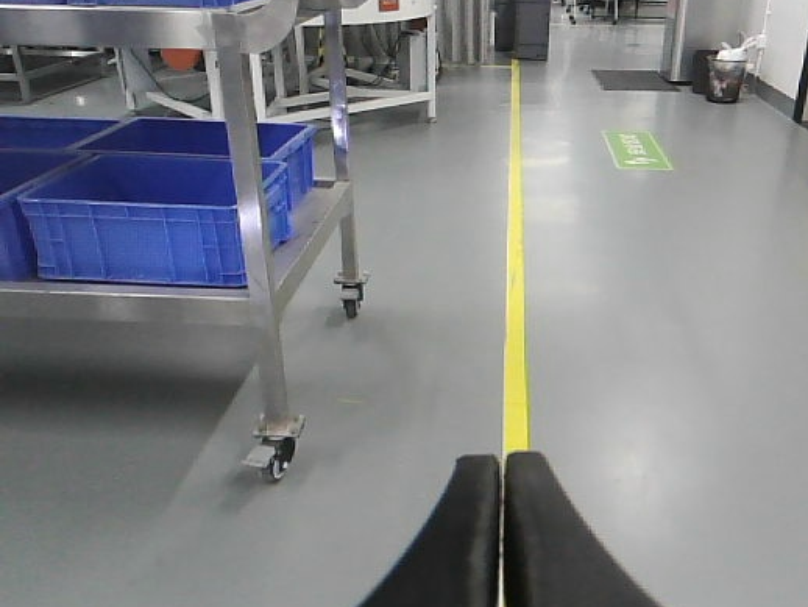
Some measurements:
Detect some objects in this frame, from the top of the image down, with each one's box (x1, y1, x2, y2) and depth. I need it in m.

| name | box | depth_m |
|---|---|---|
| blue plastic crate | [0, 115, 119, 150] | 1.991 |
| blue plastic crate | [81, 119, 317, 209] | 1.845 |
| blue plastic crate | [19, 154, 289, 287] | 1.454 |

